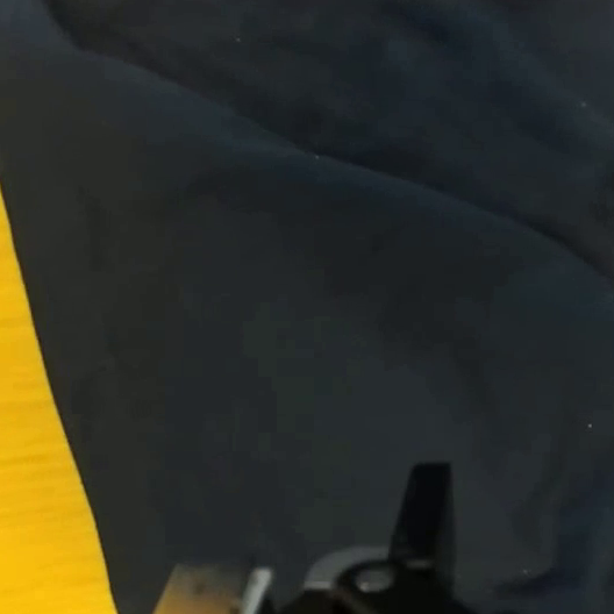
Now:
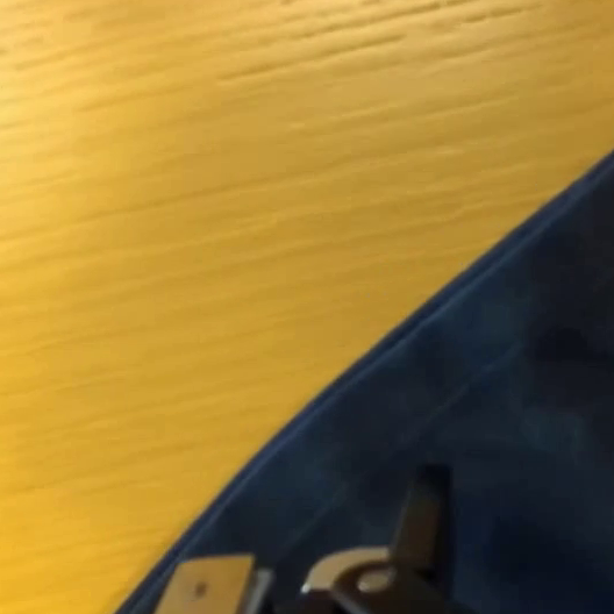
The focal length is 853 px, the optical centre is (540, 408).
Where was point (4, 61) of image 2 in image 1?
out of view
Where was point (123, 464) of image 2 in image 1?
out of view
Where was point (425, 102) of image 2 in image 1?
out of view
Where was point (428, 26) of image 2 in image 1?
out of view
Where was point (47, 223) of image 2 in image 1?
out of view
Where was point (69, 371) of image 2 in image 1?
out of view
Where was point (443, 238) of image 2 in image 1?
out of view
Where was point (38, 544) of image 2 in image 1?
out of view
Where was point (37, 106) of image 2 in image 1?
out of view
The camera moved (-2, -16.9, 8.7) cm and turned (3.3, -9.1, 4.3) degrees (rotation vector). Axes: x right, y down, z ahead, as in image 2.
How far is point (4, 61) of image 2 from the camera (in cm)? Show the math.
In image 1: out of view, so can't triangulate
Depth by eye ~ 17.3 cm
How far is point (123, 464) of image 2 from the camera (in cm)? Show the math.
In image 1: out of view, so can't triangulate
Depth by eye ~ 18.6 cm
